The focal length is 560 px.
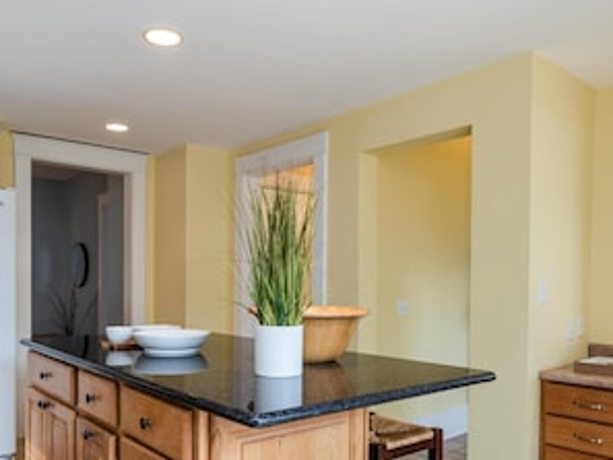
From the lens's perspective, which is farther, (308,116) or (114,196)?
(114,196)

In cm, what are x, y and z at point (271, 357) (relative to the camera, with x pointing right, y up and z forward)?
(-11, -39, 167)

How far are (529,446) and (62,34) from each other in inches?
115

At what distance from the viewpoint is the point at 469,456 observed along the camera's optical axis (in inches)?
116

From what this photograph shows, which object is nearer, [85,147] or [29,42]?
[29,42]

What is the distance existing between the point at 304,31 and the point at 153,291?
295 centimetres

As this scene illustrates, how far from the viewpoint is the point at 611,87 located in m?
3.31

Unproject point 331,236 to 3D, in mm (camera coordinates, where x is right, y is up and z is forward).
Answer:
(150, -55, 3798)

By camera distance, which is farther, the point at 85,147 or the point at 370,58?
the point at 85,147

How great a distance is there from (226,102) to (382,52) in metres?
1.12

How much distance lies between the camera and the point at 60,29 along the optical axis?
8.13 ft

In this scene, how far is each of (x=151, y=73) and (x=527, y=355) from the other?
2.39m

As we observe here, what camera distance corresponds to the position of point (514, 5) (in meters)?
2.36

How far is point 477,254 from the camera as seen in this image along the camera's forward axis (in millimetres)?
2977

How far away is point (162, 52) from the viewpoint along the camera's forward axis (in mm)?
2766

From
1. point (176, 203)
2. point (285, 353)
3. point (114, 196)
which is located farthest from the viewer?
point (114, 196)

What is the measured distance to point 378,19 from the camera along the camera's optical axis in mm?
2459

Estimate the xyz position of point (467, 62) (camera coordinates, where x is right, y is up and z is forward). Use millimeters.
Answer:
(786, 818, 2951)

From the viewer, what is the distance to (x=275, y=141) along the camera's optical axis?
430 centimetres

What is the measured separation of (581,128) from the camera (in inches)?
127

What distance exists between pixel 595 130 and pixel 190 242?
2834 mm

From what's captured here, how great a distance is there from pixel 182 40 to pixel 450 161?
2.45 m

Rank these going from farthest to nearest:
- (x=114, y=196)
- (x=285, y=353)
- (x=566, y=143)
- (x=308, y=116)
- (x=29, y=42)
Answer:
(x=114, y=196) → (x=308, y=116) → (x=566, y=143) → (x=29, y=42) → (x=285, y=353)
